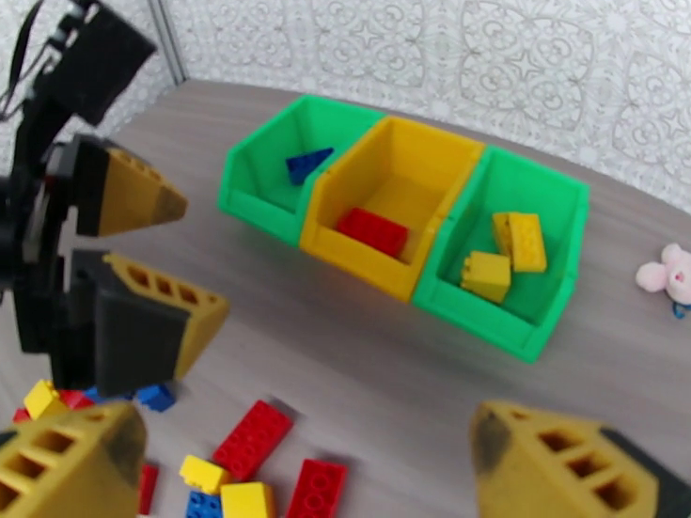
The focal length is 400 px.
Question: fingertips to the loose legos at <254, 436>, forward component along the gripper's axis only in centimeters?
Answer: 11.3

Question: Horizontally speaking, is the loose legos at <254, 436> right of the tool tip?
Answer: No

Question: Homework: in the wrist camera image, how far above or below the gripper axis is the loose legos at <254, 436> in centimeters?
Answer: down 17.6

